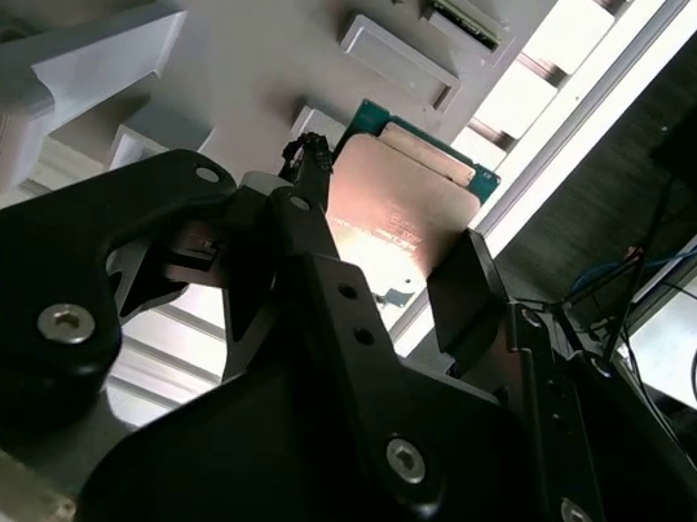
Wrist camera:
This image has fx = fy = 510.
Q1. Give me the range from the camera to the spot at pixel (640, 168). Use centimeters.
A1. 116.0 centimeters

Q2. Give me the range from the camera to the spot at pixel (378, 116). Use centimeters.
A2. 14.1 centimeters

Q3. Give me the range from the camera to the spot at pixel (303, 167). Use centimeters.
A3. 13.4 centimeters

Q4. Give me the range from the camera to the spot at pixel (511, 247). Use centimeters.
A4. 128.2 centimeters

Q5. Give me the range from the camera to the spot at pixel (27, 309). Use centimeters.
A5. 6.6 centimeters

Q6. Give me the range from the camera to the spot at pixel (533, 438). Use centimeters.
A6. 8.1 centimeters

